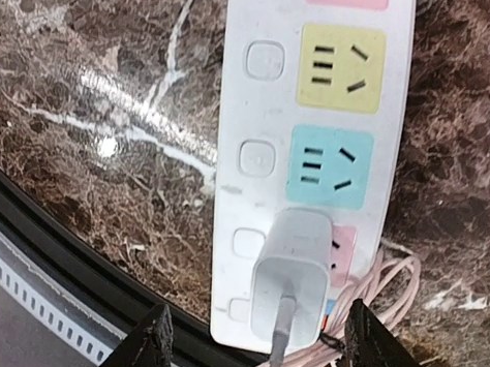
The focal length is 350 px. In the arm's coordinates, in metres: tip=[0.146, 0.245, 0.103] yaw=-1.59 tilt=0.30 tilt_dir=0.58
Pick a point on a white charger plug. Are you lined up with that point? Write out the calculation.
White charger plug: pixel (293, 287)
Where the gripper would land: (269, 279)
Gap right in the picture ≈ 0.008 m
Gap up in the picture ≈ -0.002 m
Picture right, in the arm's axes = (cos(yaw), sin(yaw)) = (cos(-1.59), sin(-1.59)) = (-0.019, -1.000)
Picture up, in the arm's axes = (-sin(yaw), cos(yaw)) = (1.000, -0.019)
Move = gap right × picture right + gap up × picture up = 0.008 × (-0.019, -1.000) + (-0.002) × (1.000, -0.019) = (-0.002, -0.008) m
Goal = tip + move = (0.146, 0.245) + (-0.002, -0.008) = (0.144, 0.237) m
Distance to move = √((-0.002)² + (-0.008)²) = 0.008 m
Lined up (within 0.02 m)? 0.008 < 0.02, so yes
